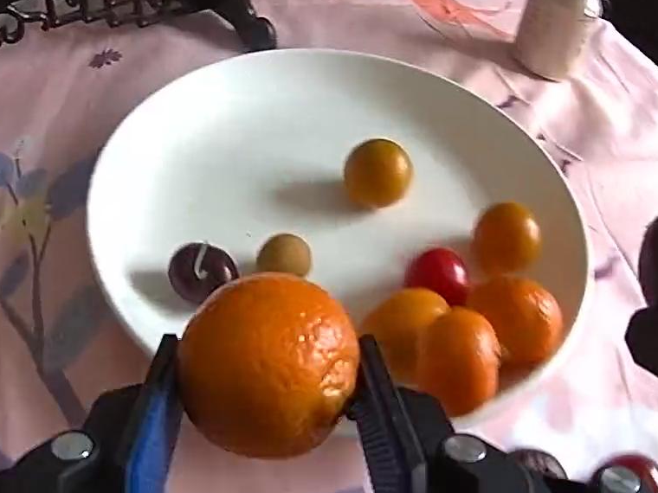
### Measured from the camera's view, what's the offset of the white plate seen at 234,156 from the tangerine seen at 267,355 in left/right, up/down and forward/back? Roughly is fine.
left: 2 cm, up: 6 cm, forward: 21 cm

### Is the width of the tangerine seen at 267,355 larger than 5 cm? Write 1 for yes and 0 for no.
0

